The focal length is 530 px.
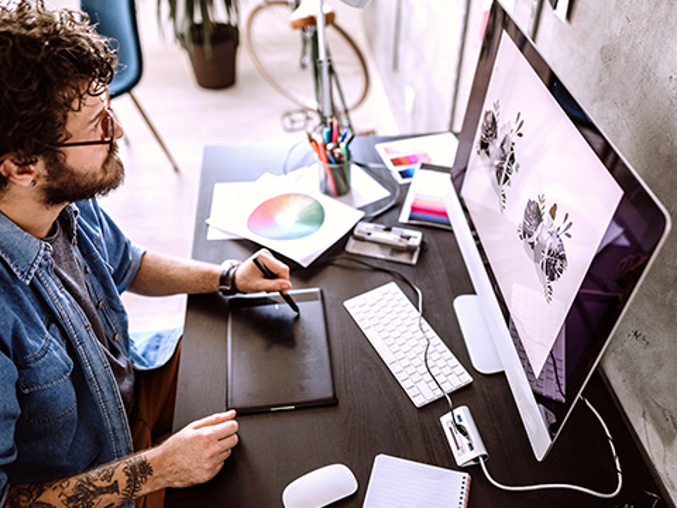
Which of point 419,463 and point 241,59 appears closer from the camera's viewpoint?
point 419,463

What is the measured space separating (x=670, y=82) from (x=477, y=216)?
378 mm

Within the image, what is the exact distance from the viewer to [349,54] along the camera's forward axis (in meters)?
3.63

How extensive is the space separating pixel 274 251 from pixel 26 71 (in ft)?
1.90

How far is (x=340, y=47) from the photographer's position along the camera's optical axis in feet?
12.1

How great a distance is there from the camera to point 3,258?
83 centimetres

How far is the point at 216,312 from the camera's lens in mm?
1099

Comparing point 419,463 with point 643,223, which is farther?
point 419,463

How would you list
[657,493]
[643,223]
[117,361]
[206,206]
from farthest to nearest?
[206,206] → [117,361] → [657,493] → [643,223]

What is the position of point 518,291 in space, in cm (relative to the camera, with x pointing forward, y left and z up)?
(82, -28, -6)

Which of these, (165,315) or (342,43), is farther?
(342,43)

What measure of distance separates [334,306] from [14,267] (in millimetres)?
559

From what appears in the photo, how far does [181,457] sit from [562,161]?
2.32 feet

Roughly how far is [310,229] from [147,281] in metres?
0.39

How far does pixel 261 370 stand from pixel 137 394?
39cm

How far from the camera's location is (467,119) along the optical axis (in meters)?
1.09

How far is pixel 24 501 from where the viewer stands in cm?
83

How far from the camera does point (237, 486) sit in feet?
2.71

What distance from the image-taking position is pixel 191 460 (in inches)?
32.3

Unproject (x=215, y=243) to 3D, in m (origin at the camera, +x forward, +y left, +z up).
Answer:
(1.25, 0.29, 0.02)

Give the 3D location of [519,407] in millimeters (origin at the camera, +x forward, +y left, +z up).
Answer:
(836, -290, -244)

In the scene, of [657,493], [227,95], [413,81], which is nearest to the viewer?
[657,493]

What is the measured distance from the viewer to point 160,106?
10.8 ft
